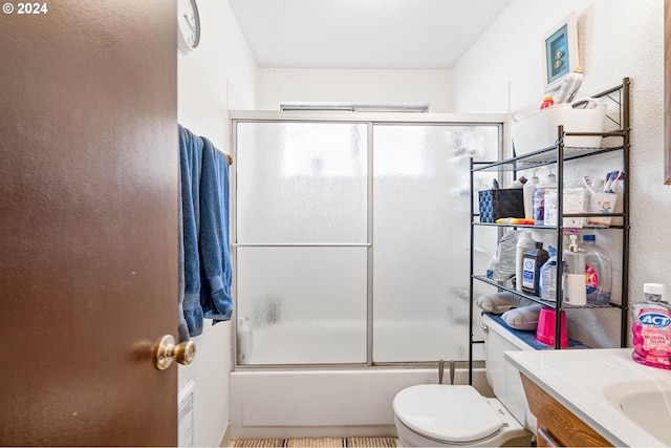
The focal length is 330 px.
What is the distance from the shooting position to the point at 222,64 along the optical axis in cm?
164

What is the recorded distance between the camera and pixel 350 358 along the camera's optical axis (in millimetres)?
1835

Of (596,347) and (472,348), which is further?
(472,348)

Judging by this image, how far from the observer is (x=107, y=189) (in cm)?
49

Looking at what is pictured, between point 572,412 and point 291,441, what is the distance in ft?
5.01

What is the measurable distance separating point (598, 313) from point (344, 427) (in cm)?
133

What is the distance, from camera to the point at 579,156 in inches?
47.7

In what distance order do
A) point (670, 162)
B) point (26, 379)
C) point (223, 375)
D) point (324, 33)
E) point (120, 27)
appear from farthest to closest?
point (324, 33) → point (223, 375) → point (670, 162) → point (120, 27) → point (26, 379)

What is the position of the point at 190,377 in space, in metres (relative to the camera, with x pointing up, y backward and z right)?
(-0.59, -1.25, -0.56)

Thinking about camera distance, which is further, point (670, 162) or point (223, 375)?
point (223, 375)

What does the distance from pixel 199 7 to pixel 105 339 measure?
1376mm

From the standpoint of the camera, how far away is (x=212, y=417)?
1494mm

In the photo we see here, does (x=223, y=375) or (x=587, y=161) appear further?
(x=223, y=375)

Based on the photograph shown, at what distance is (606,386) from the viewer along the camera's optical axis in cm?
72

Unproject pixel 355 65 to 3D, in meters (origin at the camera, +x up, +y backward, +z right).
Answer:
(1.22, -2.52, 0.16)

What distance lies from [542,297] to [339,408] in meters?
1.21

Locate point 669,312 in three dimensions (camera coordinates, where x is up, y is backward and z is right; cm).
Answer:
(-22, -80, 82)

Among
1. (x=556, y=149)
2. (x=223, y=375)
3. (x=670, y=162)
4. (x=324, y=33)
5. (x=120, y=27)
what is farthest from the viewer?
(x=324, y=33)

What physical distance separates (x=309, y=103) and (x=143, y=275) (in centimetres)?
228

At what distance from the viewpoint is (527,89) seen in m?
1.62

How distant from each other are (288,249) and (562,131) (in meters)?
1.32

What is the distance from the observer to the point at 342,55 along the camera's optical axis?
235 centimetres

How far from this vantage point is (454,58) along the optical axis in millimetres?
2408
